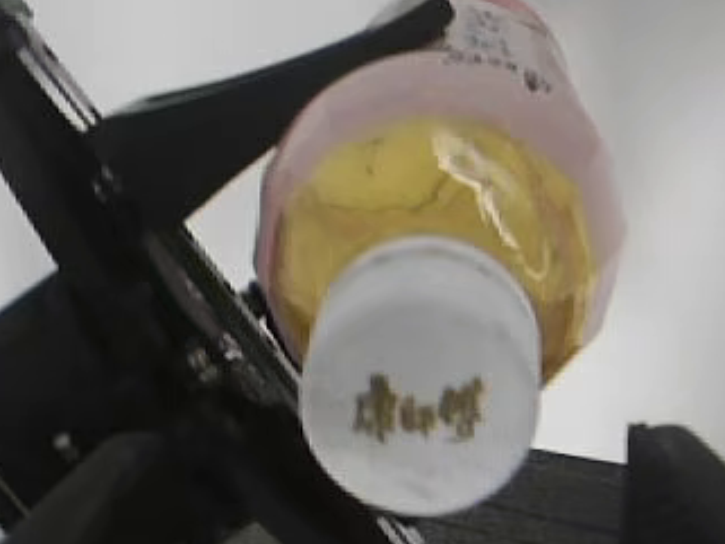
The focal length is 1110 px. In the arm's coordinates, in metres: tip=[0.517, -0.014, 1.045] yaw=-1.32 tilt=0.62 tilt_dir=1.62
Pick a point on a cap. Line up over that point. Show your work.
Cap: at (423, 378)
Going straight down, the gripper lands at: (445, 473)
Error right in the image ≈ -0.003 m
Error up in the image ≈ 0.011 m
Image right, in the arm's axes = (cos(yaw), sin(yaw)) = (cos(-1.32), sin(-1.32)) = (0.248, -0.969)
Image up, in the arm's axes = (-sin(yaw), cos(yaw)) = (0.969, 0.248)
Move = error right × image right + error up × image up = -0.003 × (0.248, -0.969) + 0.011 × (0.969, 0.248) = (0.010, 0.006) m
Goal = tip + move = (0.517, -0.014) + (0.010, 0.006) = (0.527, -0.008) m
Length of the move = √(0.010² + 0.006²) = 0.012 m
Lined up before the move (within 0.02 m)? 0.012 < 0.02, so yes
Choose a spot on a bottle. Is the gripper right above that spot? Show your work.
Bottle: at (450, 217)
Going straight down, the gripper lands at: (445, 473)
Error right in the image ≈ -0.015 m
Error up in the image ≈ 0.023 m
Image right, in the arm's axes = (cos(yaw), sin(yaw)) = (cos(-1.32), sin(-1.32)) = (0.248, -0.969)
Image up, in the arm's axes = (-sin(yaw), cos(yaw)) = (0.969, 0.248)
Move = error right × image right + error up × image up = -0.015 × (0.248, -0.969) + 0.023 × (0.969, 0.248) = (0.019, 0.020) m
Goal = tip + move = (0.517, -0.014) + (0.019, 0.020) = (0.536, 0.006) m
Length of the move = √(0.019² + 0.020²) = 0.028 m
Lined up (within 0.02 m)? 0.028 ≥ 0.02, so no
